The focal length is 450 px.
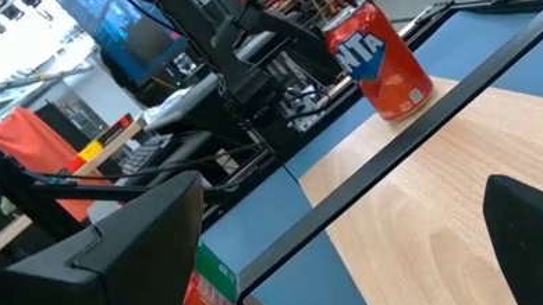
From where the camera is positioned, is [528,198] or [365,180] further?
[365,180]

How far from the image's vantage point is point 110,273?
6.7 centimetres

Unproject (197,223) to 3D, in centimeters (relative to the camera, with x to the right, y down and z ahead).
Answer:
(-1.5, 1.5, 9.8)

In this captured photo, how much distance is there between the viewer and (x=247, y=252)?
0.583 meters

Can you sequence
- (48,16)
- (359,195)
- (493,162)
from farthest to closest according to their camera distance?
(48,16)
(493,162)
(359,195)

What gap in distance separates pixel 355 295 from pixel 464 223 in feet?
0.398

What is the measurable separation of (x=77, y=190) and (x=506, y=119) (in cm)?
66.3

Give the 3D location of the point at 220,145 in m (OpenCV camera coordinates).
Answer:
(-0.141, -0.022, 1.306)

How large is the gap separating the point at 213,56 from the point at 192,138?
2.119 feet

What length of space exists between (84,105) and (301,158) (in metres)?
3.687

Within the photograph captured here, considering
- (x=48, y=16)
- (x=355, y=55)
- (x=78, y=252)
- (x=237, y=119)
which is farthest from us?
(x=48, y=16)

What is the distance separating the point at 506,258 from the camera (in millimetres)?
92

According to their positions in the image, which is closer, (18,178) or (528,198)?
(528,198)

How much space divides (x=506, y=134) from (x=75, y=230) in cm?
66.7

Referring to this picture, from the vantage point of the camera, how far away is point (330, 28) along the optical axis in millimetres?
453

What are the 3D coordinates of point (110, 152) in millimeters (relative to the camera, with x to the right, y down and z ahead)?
(-697, -5, 2047)

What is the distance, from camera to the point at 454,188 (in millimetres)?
291

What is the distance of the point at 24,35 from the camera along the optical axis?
3864 millimetres

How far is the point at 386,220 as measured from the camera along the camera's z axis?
31.7 centimetres

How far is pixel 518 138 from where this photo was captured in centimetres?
28.1

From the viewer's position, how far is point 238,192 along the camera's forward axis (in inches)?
31.64

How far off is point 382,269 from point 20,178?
61.8 cm

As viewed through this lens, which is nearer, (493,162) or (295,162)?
(493,162)
